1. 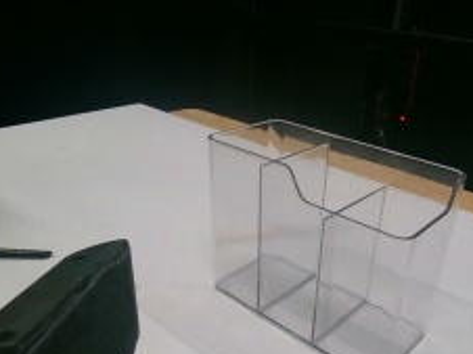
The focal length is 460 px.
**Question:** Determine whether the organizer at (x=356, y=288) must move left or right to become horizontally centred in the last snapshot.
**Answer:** left

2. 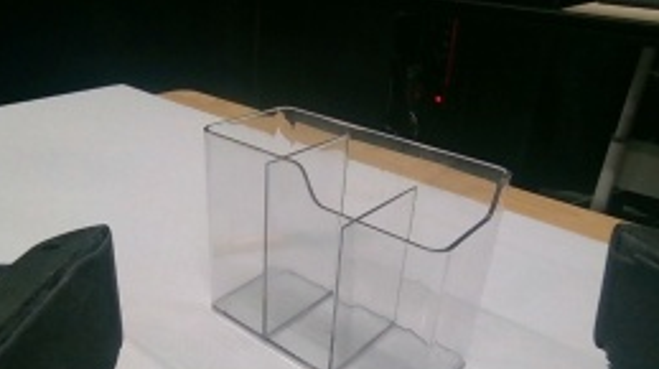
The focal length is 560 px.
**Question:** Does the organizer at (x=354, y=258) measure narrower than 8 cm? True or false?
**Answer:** False.

